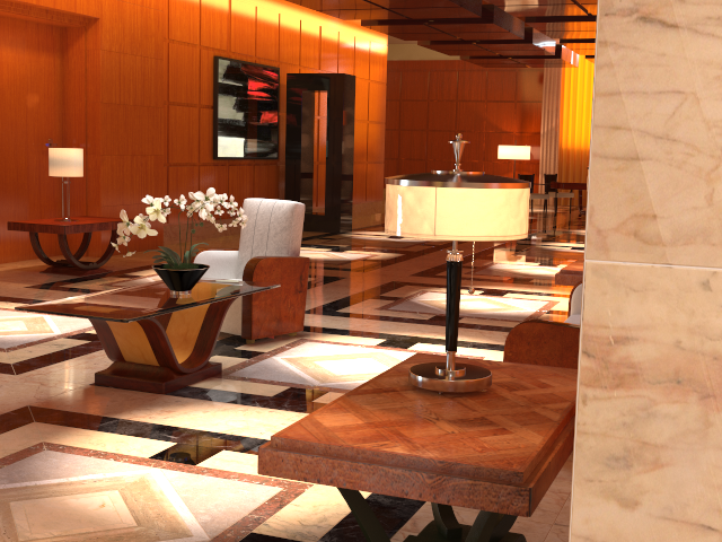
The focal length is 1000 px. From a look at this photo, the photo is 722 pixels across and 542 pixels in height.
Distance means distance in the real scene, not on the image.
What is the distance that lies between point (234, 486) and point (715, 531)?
276 cm

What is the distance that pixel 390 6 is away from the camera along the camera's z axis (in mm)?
13619

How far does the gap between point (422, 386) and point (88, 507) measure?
4.79 ft

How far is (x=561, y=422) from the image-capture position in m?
2.84

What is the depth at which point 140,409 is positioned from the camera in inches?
202

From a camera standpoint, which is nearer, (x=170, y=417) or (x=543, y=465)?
(x=543, y=465)

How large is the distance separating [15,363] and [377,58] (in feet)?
49.0

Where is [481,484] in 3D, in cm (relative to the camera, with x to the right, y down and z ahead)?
(29, 51, 240)

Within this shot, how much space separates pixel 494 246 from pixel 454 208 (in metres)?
11.5

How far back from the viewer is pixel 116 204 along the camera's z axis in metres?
11.9

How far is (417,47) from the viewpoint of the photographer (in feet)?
88.7

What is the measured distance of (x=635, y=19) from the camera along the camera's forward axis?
1473mm

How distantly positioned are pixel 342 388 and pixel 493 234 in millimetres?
2881

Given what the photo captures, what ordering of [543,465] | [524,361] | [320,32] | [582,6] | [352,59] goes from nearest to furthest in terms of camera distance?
[543,465] < [524,361] < [582,6] < [320,32] < [352,59]

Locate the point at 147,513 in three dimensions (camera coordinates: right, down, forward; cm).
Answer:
(-79, 89, 370)

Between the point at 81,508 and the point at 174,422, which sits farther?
the point at 174,422

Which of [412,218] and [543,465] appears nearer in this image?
[543,465]

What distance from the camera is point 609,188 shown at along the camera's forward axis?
59.5 inches

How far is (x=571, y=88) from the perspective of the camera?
25.6 metres

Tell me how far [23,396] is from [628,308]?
174 inches

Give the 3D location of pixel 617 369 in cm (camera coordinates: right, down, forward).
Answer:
(40, 15, 154)

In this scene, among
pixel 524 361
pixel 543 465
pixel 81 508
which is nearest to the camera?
pixel 543 465

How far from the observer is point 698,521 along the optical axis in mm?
1516
